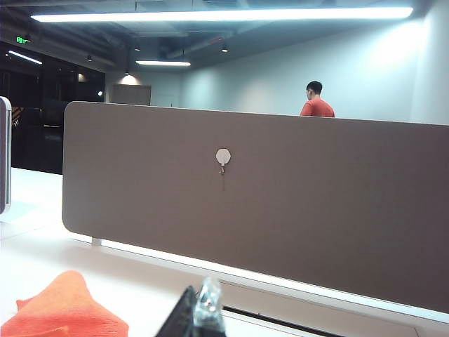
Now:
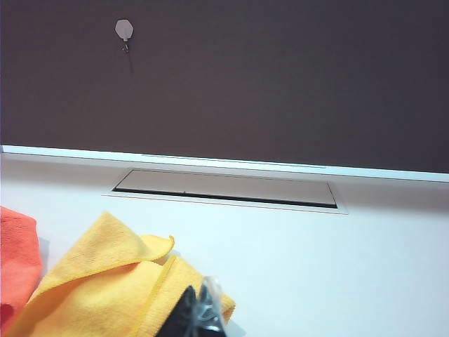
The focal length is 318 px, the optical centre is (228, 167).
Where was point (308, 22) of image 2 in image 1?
[392, 163]
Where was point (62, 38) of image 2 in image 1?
[172, 159]
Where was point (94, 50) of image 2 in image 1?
[196, 170]
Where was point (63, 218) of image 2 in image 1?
[147, 324]
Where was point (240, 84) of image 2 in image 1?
[322, 211]
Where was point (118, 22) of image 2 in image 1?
[219, 150]
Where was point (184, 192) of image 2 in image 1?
[259, 313]
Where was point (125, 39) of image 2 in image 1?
[222, 164]
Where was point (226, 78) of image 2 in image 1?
[309, 205]
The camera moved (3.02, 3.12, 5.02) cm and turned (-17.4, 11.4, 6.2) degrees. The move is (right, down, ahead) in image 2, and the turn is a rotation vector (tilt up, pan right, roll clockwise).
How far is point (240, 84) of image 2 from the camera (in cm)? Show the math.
In image 1: (322, 211)
Lens distortion: small
Corrected for the turn = (322, 211) rotated by (17.4, -11.4, -6.2) degrees = (255, 107)
Shift in y = 107 - 84 = 23 px
Pixels from centre = 107 - 167 = -60 px
Depth = (focal length * move down - pixels from centre * move ahead) / shift = (318 * 3.12 - (-60) * 5.02) / 23 = (992.16 - (-301.2)) / 23 = 1293.36 / 23 = 56.2 cm
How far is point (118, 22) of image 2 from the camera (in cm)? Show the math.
In image 1: (219, 150)
Lens distortion: small
Corrected for the turn = (219, 150) rotated by (17.4, -11.4, -6.2) degrees = (144, 51)
Shift in y = 51 - 22 = 29 px
Pixels from centre = 51 - 167 = -116 px
Depth = (focal length * move down - pixels from centre * move ahead) / shift = (318 * 3.12 - (-116) * 5.02) / 29 = (992.16 - (-582.32)) / 29 = 1574.48 / 29 = 54.3 cm
